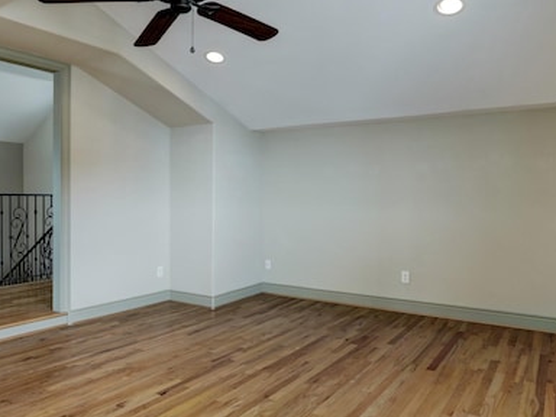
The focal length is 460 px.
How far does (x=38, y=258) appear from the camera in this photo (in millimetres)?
8044

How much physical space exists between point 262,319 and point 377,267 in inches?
59.9

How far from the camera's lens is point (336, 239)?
5.75 meters

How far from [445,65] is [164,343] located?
3.36 metres

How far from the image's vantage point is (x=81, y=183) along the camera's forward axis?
14.7 ft

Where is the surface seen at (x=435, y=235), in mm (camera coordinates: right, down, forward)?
(1659, 288, 5216)

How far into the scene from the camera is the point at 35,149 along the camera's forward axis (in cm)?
955

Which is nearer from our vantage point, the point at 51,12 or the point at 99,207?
the point at 51,12

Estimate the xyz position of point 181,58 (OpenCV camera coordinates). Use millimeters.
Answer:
(-963, -1486, 4455)

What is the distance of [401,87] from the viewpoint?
14.6 feet

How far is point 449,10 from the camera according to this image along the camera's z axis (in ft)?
11.2

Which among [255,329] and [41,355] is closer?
[41,355]

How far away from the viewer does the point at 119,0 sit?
2.47m

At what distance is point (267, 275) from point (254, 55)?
10.0 ft

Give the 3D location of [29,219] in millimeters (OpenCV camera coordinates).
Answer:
(-5087, 226, 8830)

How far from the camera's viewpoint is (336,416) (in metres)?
2.79

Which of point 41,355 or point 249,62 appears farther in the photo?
point 249,62

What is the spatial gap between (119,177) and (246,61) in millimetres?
1877

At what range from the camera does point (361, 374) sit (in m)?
3.48

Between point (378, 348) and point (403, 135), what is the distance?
8.03ft

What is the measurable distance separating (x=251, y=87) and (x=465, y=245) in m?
2.77

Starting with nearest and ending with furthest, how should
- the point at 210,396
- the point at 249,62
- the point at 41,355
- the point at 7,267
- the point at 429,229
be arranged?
the point at 210,396
the point at 41,355
the point at 249,62
the point at 429,229
the point at 7,267

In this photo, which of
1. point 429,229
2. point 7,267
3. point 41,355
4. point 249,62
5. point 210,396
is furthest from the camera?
point 7,267
